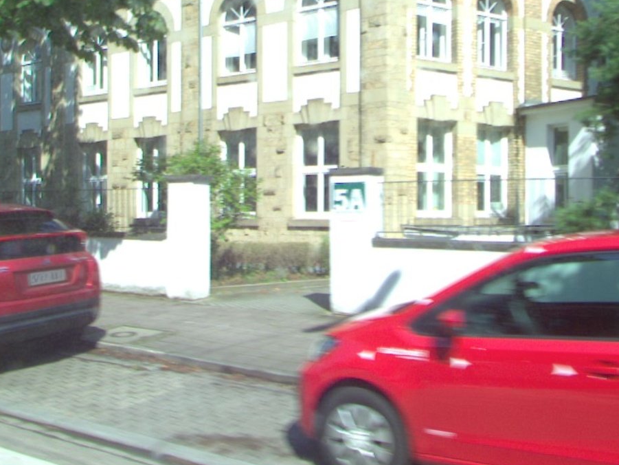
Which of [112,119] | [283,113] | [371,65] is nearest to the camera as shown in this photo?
[371,65]

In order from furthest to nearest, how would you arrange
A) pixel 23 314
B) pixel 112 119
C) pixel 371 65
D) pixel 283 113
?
pixel 112 119 → pixel 283 113 → pixel 371 65 → pixel 23 314

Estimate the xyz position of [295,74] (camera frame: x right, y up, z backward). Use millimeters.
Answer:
(-367, 3805, -16777)

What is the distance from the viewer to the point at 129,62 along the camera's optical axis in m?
19.6

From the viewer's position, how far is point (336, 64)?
16.2 metres

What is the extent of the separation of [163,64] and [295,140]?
20.1ft

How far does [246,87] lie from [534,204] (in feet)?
26.2

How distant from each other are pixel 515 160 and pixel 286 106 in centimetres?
609

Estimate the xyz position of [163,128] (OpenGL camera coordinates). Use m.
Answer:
(-4.21, 2.86, -18.97)

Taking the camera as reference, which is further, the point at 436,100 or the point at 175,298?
the point at 436,100

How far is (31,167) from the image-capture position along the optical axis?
22872mm

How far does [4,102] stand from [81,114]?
3.98 meters

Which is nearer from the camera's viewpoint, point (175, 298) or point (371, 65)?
point (175, 298)

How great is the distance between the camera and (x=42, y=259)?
6.63 metres

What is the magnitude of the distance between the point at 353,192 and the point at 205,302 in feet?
10.1

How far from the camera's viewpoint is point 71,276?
695cm

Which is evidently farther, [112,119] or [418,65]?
[112,119]

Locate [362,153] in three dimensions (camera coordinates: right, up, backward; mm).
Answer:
(1206, 1786, -15767)

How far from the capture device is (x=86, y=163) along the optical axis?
20924 mm

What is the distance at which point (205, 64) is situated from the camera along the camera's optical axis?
18166mm

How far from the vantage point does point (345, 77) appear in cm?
1607

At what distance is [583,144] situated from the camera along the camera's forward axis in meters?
16.6

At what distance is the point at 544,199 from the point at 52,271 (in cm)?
1379
